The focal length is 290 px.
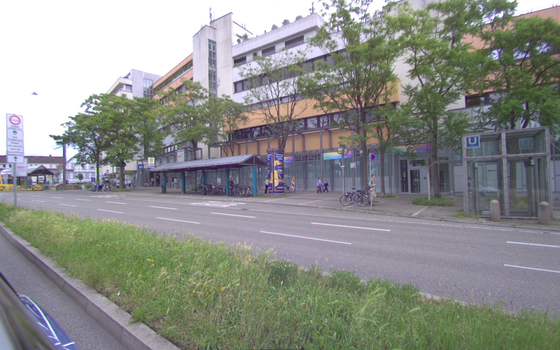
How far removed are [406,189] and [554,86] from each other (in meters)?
20.2

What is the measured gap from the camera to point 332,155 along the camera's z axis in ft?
95.6

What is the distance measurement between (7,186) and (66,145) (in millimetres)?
27289

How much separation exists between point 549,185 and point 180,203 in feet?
71.4

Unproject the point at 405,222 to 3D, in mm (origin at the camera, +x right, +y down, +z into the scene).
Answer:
(5371, 1942, 12056)

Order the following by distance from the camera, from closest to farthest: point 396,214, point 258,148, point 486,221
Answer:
point 486,221, point 396,214, point 258,148

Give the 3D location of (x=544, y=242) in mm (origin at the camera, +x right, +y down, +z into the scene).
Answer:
(7013, 1742, 7592)

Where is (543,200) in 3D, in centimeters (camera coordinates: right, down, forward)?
(1081, 105, 1175)

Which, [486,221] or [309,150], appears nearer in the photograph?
[486,221]

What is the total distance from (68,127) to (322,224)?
42.1 m

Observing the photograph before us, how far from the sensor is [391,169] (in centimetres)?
2579

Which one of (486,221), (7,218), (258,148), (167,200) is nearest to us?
(7,218)

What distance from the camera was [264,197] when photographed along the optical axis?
1009 inches

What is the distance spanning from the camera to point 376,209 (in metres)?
16.0

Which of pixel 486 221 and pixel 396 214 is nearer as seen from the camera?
pixel 486 221

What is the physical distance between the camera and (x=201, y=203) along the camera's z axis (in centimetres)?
2268

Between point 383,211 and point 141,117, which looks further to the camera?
point 141,117

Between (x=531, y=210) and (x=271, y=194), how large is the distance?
17.0 meters

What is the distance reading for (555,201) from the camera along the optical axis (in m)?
10.8

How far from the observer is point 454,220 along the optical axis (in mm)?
11775

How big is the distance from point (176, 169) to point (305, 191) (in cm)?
1424

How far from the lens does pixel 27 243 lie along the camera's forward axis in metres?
6.18

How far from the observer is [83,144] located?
3773cm
